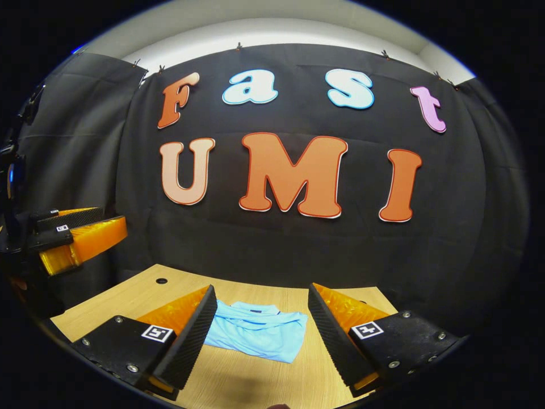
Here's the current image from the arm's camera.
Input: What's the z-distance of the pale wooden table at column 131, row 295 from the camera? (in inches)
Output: Estimated at 17.1 in.
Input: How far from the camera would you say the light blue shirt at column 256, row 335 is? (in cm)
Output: Estimated at 37.8 cm.
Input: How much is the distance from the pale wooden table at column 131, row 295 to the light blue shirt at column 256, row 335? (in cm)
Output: Roughly 47.5 cm in a straight line.
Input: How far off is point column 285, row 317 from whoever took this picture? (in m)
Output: I'd say 0.476 m.
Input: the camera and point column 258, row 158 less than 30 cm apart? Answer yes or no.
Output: no
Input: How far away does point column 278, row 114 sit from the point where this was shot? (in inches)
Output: Somewhere near 22.9 in.
